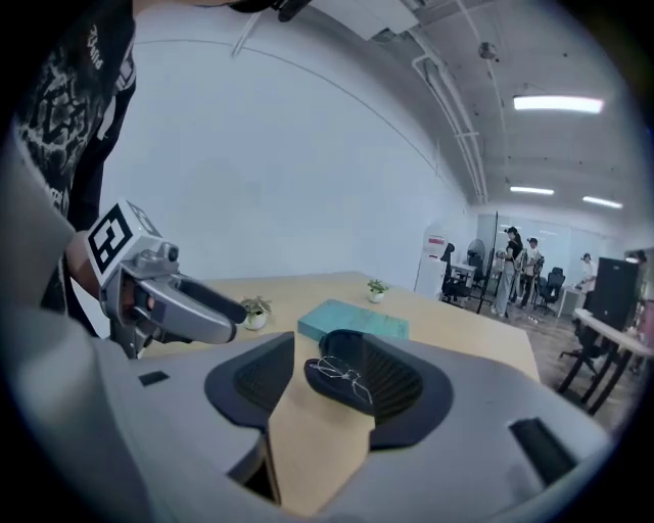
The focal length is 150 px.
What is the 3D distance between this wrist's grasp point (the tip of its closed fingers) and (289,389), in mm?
192

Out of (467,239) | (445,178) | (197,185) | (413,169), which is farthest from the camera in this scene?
(467,239)

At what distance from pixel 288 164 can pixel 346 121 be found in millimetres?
639

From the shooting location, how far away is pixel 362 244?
3.929 ft

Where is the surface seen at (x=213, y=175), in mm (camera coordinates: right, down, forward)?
(-540, -391, 575)

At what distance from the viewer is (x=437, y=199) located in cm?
201.8

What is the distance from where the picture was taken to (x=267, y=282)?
0.68 meters

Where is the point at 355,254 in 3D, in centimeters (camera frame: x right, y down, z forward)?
(21.2, -2.4, 116.9)

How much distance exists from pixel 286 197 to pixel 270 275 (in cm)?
44.1

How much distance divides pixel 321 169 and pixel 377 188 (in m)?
0.56

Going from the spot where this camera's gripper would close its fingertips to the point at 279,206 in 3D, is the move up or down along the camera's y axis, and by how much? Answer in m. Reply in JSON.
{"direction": "up", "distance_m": 0.330}

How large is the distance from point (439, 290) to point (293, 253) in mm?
2075

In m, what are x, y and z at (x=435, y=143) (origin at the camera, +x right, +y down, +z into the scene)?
(1.762, -1.865, 1.845)

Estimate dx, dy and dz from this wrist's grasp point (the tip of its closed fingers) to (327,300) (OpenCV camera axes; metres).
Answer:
(0.007, 0.083, 0.372)

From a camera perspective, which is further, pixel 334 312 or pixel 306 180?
pixel 306 180

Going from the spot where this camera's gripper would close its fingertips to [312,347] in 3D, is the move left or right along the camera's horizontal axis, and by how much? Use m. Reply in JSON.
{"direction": "left", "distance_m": 0.027}

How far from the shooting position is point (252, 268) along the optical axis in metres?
0.76

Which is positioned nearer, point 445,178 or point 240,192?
point 240,192

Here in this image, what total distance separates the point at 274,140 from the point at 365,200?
2.488ft

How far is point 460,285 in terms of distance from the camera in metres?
2.11

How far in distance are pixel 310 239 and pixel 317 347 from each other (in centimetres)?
69.8

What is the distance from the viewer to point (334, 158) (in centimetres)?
92.6

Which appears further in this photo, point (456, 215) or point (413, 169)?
point (456, 215)

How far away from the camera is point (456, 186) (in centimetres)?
260.9

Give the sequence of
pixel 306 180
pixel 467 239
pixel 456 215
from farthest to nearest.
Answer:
1. pixel 467 239
2. pixel 456 215
3. pixel 306 180

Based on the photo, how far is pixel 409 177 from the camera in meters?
1.47

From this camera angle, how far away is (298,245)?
0.89m
